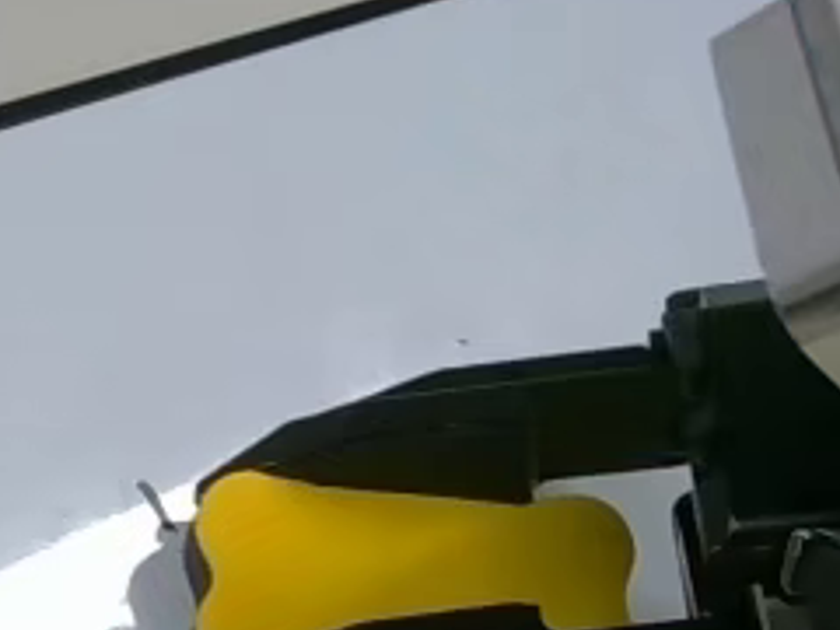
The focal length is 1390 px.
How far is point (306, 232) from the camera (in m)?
0.243
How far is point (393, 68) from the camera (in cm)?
26.6
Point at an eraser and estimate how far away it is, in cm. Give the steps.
Position in the image: (393, 579)
Endpoints: (205, 571), (635, 556)
Apparent size = sqrt((635 - 205)^2 + (571 - 556)^2) = 430 px
Real size: about 6.1 cm
Distance = focal length * real size / apparent size = 1390 * 6.1 / 430 = 19.7 cm
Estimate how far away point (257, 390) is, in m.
0.226
